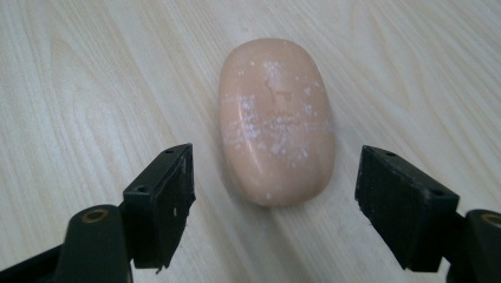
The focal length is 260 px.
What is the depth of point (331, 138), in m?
0.13
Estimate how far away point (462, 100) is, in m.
0.16
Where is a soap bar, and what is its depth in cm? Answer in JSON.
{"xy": [275, 113], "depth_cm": 12.7}
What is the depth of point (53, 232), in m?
0.14
